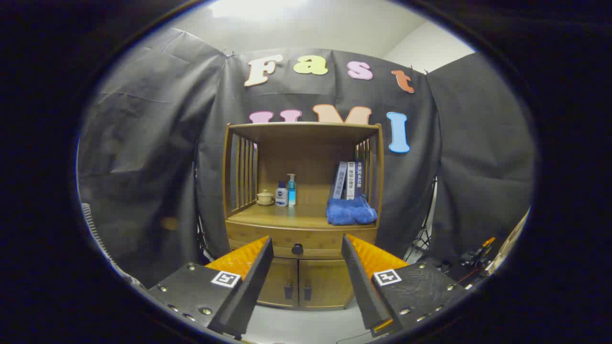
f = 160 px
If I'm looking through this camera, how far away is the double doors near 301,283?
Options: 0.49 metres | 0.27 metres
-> 0.49 metres
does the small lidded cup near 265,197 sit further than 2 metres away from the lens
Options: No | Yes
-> No
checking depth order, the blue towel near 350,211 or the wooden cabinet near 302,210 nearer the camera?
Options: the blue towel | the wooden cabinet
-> the blue towel
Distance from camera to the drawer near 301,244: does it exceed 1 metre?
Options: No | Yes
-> No
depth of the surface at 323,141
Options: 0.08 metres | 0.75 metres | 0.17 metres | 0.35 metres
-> 0.75 metres
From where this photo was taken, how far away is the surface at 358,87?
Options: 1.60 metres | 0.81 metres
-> 0.81 metres
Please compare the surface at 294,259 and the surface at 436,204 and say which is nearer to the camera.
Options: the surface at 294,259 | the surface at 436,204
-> the surface at 294,259
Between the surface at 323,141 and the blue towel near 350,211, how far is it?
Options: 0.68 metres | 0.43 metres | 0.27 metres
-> 0.43 metres
